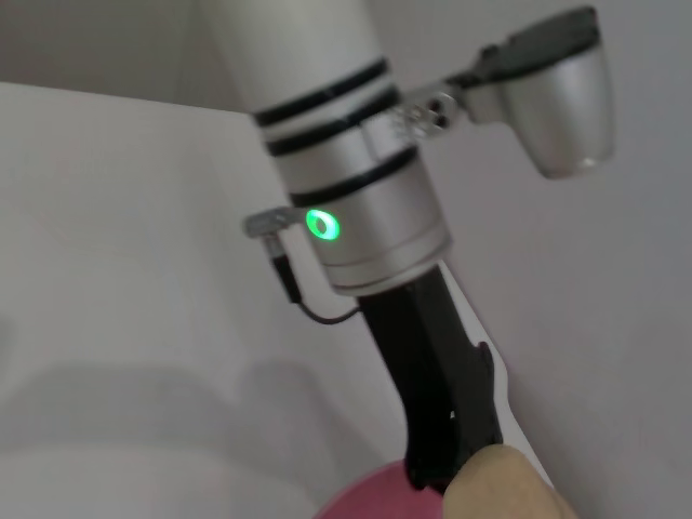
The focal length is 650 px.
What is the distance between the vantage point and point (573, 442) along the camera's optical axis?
0.532 m

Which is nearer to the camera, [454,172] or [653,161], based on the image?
[653,161]

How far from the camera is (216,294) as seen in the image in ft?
1.774

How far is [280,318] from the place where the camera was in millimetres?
548

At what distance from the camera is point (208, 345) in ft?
1.656

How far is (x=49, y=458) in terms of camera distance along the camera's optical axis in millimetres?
401

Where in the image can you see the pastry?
[503,488]

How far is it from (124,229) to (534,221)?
0.346m

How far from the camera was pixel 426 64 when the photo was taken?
0.700 m

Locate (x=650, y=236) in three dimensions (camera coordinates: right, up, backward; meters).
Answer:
(0.209, 0.018, -0.465)

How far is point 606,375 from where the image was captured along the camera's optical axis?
50.3cm

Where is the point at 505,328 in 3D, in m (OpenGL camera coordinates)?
(0.139, -0.061, -0.599)

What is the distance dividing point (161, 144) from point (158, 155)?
0.015 meters

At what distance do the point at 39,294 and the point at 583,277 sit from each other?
41.0 centimetres

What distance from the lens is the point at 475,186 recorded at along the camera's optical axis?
63.2 cm

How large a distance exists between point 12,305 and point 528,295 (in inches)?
15.92
